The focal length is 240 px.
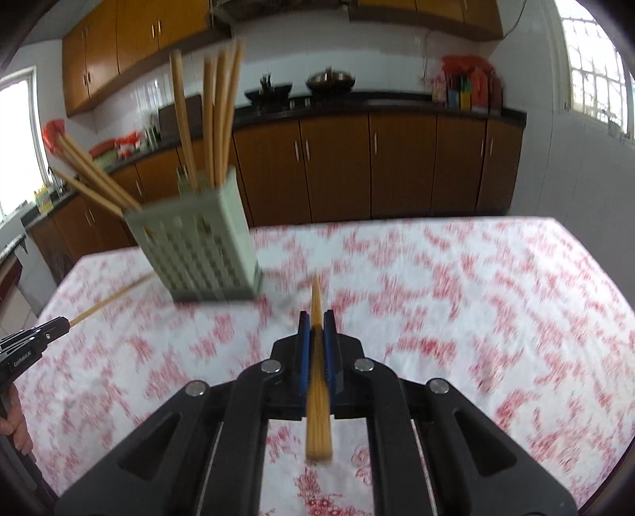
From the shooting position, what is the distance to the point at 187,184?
242 mm

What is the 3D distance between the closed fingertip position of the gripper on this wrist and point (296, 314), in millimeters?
133

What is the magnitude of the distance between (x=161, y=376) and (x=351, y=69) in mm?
1939

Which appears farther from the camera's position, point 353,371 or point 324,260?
point 324,260

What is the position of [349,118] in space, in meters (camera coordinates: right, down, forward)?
(0.177, -0.748, 1.134)

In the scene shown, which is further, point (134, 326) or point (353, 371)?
point (134, 326)

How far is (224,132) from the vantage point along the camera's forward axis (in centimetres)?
15.3

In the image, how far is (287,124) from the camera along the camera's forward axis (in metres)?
1.153

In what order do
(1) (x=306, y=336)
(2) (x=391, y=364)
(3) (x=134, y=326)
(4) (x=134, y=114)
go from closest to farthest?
(1) (x=306, y=336) → (2) (x=391, y=364) → (3) (x=134, y=326) → (4) (x=134, y=114)

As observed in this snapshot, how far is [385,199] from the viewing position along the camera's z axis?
1.430 m

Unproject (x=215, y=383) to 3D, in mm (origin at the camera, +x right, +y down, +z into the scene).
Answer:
(-95, 117, 195)

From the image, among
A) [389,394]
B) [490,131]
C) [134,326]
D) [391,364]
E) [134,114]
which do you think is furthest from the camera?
[134,114]

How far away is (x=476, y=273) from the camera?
0.274 metres

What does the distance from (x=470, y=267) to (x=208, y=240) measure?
324mm

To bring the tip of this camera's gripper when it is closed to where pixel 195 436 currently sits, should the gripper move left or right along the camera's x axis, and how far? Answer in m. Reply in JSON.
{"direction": "left", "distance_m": 0.033}

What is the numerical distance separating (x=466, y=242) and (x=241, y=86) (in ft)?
6.026

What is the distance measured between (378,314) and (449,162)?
1411mm

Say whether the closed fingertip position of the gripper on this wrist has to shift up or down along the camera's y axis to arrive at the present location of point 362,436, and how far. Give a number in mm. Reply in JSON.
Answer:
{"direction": "down", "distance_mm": 100}

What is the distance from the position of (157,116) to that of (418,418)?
91.02 inches

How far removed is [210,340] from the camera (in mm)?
236

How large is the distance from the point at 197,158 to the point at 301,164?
628mm

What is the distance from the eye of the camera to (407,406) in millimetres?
63

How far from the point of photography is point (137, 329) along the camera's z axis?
0.248 metres

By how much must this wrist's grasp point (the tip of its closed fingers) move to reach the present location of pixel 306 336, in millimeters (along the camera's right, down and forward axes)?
(-5, -4, -31)

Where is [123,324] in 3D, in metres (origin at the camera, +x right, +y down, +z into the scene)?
(-0.274, 0.092, 0.256)

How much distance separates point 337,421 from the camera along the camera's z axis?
6.38 inches
